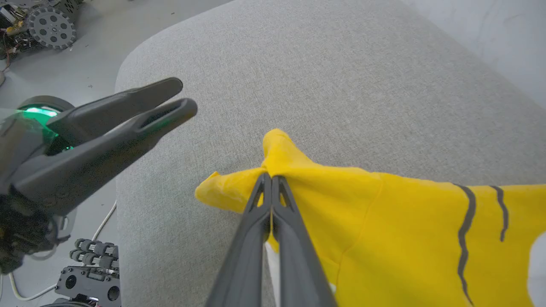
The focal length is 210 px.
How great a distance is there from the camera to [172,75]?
0.970 ft

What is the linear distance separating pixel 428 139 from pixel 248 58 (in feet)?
0.729

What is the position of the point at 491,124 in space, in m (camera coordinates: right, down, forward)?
(0.209, -0.027, 0.189)

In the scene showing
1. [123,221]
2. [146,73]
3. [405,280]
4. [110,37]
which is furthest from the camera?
[110,37]

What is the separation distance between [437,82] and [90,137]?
1.030ft

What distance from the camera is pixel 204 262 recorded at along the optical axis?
0.172 metres

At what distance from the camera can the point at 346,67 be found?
0.241 metres

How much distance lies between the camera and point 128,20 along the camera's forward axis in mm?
1271

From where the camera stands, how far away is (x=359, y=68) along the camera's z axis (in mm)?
239

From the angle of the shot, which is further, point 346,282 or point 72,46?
point 72,46

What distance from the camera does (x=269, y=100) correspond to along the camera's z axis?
0.757 ft

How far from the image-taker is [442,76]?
22.4 centimetres

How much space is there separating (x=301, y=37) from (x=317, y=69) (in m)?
0.070

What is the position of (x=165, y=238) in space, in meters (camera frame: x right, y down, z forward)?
(-0.097, 0.079, 0.192)

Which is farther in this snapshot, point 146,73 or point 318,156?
point 146,73

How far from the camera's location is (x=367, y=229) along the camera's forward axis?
135mm

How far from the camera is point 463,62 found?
0.237 m

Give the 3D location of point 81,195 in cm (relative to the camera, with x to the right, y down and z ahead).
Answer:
(-8.4, 1.9, 9.1)

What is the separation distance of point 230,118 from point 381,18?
10.27 inches

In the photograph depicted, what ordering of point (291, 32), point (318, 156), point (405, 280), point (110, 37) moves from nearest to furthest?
1. point (405, 280)
2. point (318, 156)
3. point (291, 32)
4. point (110, 37)

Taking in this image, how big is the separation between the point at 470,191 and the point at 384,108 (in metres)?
0.100

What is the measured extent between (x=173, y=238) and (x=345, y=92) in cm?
22.2

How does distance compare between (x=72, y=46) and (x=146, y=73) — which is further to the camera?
(x=72, y=46)
